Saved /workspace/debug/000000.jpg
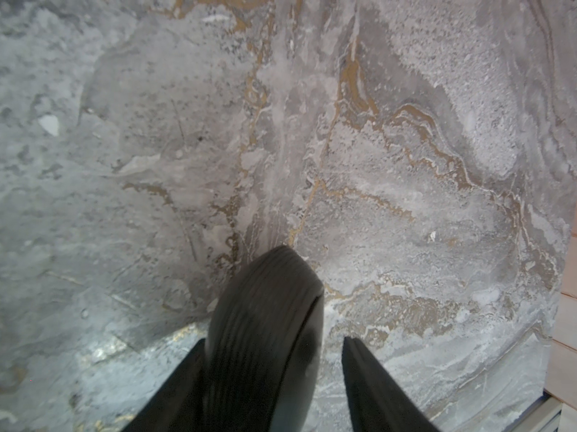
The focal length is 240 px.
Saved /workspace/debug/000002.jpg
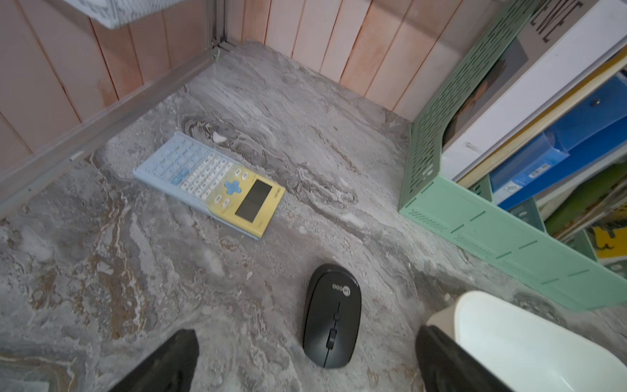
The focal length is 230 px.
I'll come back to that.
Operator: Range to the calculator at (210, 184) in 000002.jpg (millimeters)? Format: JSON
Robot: {"value_mm": 278}
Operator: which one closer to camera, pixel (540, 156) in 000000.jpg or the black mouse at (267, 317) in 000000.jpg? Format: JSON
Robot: {"value": "black mouse at (267, 317) in 000000.jpg"}
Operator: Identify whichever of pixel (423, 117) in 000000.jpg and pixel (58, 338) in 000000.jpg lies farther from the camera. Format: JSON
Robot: {"value": "pixel (423, 117) in 000000.jpg"}
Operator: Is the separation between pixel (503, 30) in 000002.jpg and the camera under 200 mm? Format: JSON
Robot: {"value": false}
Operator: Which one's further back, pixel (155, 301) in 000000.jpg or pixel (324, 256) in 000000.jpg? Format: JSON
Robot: {"value": "pixel (324, 256) in 000000.jpg"}
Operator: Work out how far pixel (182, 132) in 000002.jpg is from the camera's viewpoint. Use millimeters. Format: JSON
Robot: {"value_mm": 329}
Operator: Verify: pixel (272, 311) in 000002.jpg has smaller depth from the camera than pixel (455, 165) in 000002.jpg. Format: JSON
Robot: {"value": true}
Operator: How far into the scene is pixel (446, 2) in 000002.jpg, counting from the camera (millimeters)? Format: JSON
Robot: {"value_mm": 408}
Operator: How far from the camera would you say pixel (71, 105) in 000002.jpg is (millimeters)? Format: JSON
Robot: {"value_mm": 315}
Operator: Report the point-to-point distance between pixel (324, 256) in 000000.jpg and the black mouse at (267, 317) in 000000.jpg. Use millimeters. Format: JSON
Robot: {"value_mm": 63}
